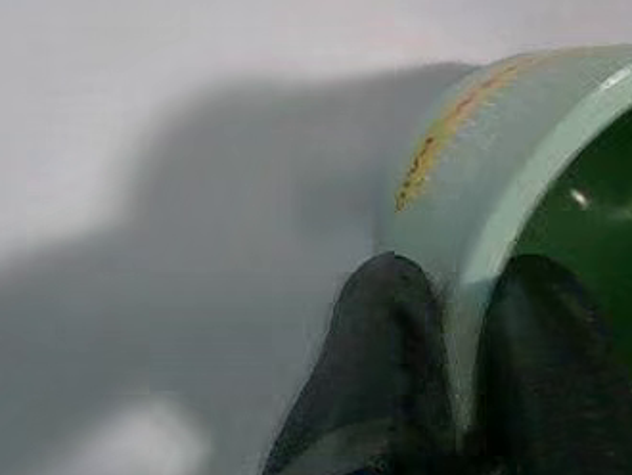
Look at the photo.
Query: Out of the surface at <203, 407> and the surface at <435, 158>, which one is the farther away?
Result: the surface at <203, 407>
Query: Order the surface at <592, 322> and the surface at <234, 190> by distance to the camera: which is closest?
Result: the surface at <592, 322>
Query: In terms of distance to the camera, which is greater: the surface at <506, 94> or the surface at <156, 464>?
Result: the surface at <156, 464>
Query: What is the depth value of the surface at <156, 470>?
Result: ~17.4 centimeters
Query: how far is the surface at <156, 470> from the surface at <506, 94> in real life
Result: ~11.6 centimeters
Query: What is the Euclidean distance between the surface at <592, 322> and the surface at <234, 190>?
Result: ~10.8 centimeters
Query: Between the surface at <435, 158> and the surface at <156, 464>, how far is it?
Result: ~9.7 centimeters
